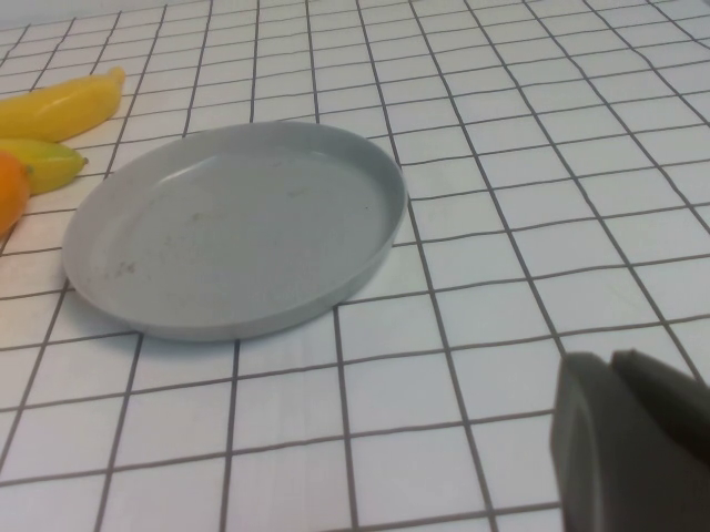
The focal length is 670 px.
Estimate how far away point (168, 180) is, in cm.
43.4
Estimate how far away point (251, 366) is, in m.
0.31
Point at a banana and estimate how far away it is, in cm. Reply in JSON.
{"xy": [60, 111], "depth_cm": 48.2}
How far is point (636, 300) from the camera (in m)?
0.32
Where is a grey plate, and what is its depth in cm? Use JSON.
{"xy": [233, 233], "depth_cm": 38.9}
